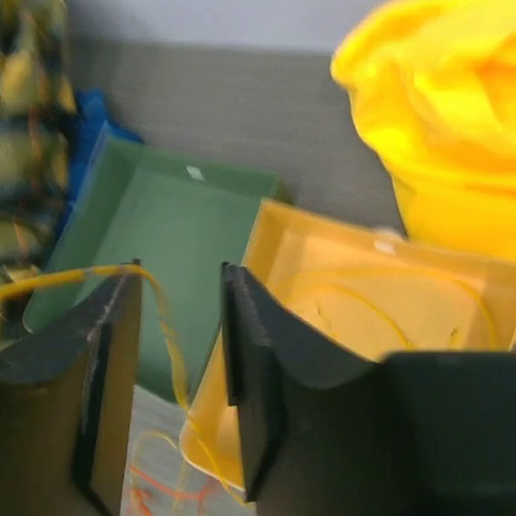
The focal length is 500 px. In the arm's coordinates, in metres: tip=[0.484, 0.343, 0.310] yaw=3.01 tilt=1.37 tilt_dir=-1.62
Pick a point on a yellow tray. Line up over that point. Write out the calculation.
Yellow tray: at (347, 276)
Where the gripper would land: (340, 399)
Offset right in the image ≈ 0.018 m
Offset up in the image ≈ 0.092 m
Image right, in the arm's axes = (cos(yaw), sin(yaw)) = (cos(3.01), sin(3.01)) = (-0.991, 0.131)
Image up, in the arm's axes = (-sin(yaw), cos(yaw)) = (-0.131, -0.991)
Move = offset right × image right + offset up × image up = 0.018 × (-0.991, 0.131) + 0.092 × (-0.131, -0.991) = (-0.030, -0.089) m
Goal = tip + move = (0.484, 0.343) + (-0.030, -0.089) = (0.454, 0.254) m
Distance to move = √((-0.030)² + (-0.089)²) = 0.094 m
Lined up before moving (within 0.02 m)? 0.094 ≥ 0.02, so no
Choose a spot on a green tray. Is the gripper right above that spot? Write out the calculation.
Green tray: at (179, 212)
Where the gripper would land: (340, 399)
Offset right in the image ≈ -0.133 m
Offset up in the image ≈ 0.183 m
Image right, in the arm's axes = (cos(yaw), sin(yaw)) = (cos(3.01), sin(3.01)) = (-0.991, 0.131)
Image up, in the arm's axes = (-sin(yaw), cos(yaw)) = (-0.131, -0.991)
Move = offset right × image right + offset up × image up = -0.133 × (-0.991, 0.131) + 0.183 × (-0.131, -0.991) = (0.108, -0.199) m
Goal = tip + move = (0.484, 0.343) + (0.108, -0.199) = (0.592, 0.144) m
Distance to move = √(0.108² + (-0.199)²) = 0.226 m
Lined up (within 0.02 m)? 0.226 ≥ 0.02, so no
